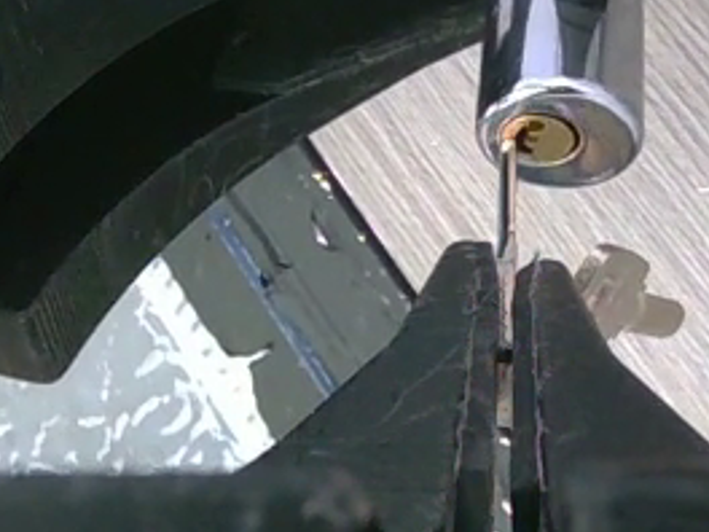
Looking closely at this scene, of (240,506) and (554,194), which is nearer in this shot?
(240,506)

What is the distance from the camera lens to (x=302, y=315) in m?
0.456

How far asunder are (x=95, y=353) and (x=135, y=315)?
0.144 feet

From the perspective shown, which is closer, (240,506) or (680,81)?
(240,506)

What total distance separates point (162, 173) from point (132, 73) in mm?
19

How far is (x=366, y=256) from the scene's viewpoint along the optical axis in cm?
42.2

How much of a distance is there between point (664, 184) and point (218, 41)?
0.174 metres

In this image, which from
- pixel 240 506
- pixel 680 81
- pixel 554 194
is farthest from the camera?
pixel 554 194

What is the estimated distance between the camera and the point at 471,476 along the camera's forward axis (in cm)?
8.1

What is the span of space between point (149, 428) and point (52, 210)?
0.385 m

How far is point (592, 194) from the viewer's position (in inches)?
13.49

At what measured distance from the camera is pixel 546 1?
164mm

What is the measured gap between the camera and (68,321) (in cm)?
17.7

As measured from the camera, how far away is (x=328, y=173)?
0.426 m

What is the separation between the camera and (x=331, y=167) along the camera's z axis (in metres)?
0.421

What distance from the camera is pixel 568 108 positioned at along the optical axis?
159 mm

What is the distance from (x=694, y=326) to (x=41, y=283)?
0.215 m

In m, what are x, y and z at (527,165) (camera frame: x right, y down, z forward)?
(0.026, -0.015, 0.170)

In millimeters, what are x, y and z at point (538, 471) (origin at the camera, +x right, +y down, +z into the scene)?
(13, 14, 79)

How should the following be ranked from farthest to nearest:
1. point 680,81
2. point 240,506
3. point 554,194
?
point 554,194
point 680,81
point 240,506

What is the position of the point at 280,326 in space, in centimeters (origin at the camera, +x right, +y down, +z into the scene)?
(-2.6, 2.2, 46.1)
